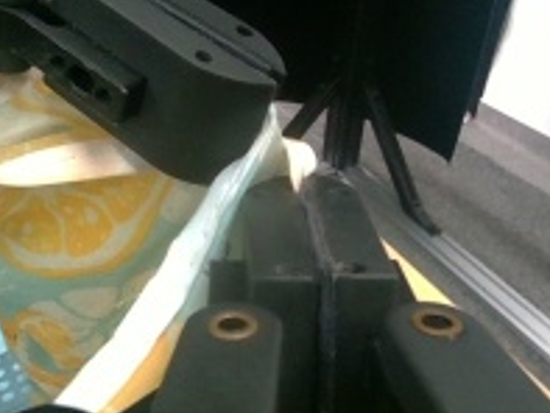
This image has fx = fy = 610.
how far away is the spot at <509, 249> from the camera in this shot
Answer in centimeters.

About 154.9cm.

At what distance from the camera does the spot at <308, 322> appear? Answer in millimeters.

About 82mm.

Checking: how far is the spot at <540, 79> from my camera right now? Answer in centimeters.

About 175.6cm.

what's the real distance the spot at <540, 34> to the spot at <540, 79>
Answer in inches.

About 5.1in.

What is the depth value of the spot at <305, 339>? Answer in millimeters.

About 82mm.

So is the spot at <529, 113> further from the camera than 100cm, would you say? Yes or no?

Yes.

